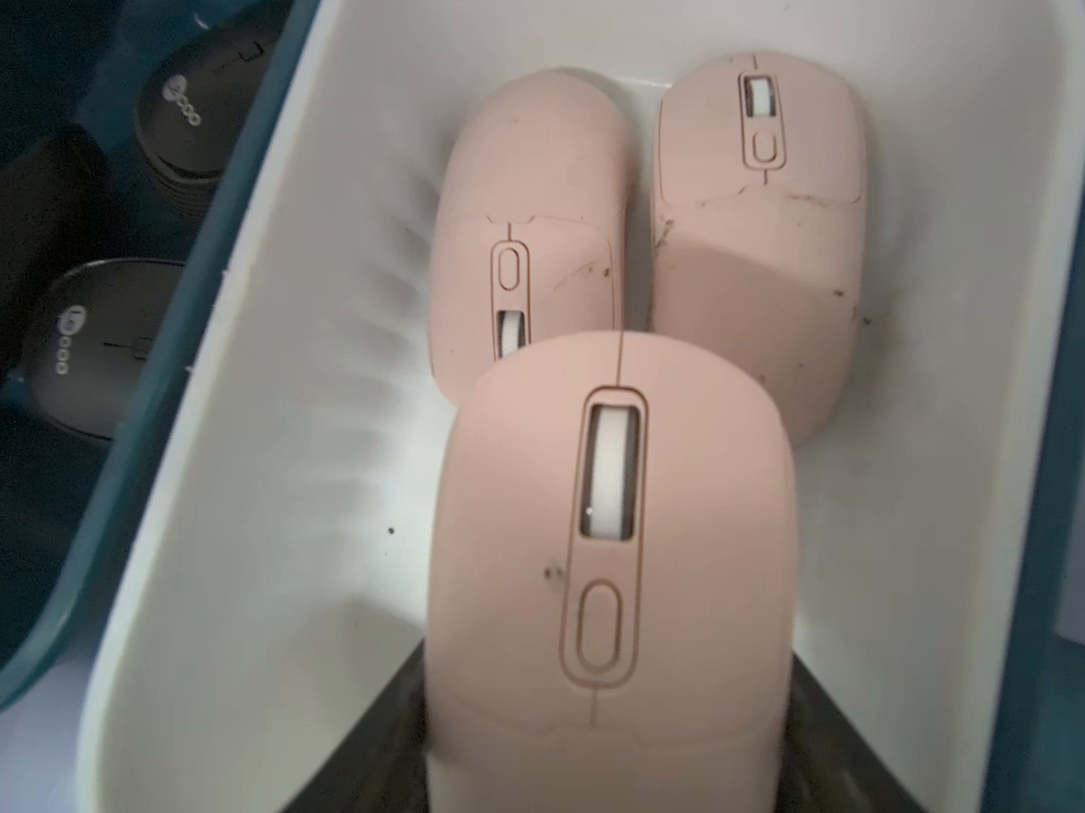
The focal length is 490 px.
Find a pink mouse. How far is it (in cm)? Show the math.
Pixel: (615, 547)
Endpoints: (430, 572), (795, 572)
Apparent size = 795 − 430 = 365 px
Actual size ≈ 5.4 cm
Depth = focal length × actual size / apparent size = 490 × 5.4 / 365 = 7.2 cm
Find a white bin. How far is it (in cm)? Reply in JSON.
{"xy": [268, 616], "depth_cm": 12.9}
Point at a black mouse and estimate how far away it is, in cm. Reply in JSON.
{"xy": [95, 324], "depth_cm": 14.8}
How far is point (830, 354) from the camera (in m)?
0.12
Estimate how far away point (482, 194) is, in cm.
13.1
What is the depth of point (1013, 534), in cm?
8.0
